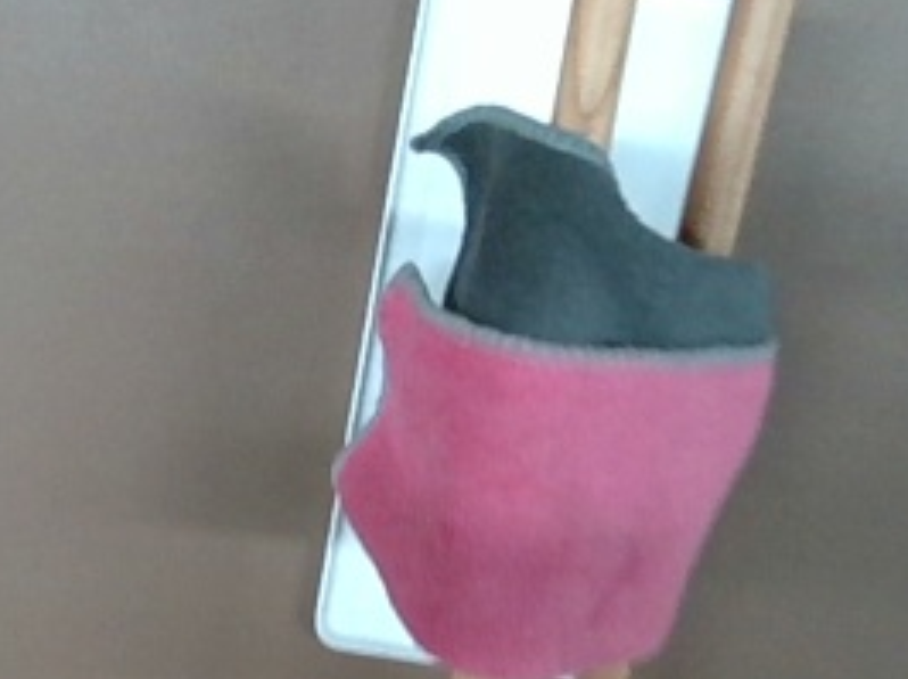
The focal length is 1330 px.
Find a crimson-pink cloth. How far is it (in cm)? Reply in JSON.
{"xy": [530, 486], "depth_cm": 32.1}
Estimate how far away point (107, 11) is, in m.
0.42
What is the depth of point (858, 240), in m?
0.44
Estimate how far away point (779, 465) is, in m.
0.46
